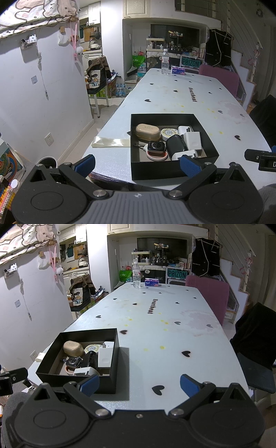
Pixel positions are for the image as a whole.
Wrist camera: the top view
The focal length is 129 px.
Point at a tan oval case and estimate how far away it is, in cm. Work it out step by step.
Pixel: (148, 131)
Opposite edges: (135, 130), (160, 135)
Size in pixels = sqrt((160 - 135)**2 + (135 - 130)**2) = 25 px
Actual size ~ 7.2 cm
Depth = focal length * actual size / size in pixels = 129 * 7.2 / 25 = 37.2 cm
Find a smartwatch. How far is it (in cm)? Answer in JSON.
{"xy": [156, 146], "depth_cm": 32.7}
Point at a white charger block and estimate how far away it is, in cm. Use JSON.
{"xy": [193, 140], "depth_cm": 32.0}
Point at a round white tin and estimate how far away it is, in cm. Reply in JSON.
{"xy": [169, 132], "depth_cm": 37.5}
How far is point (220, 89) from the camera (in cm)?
78.9
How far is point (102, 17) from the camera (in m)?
1.626
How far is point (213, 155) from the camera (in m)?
0.257
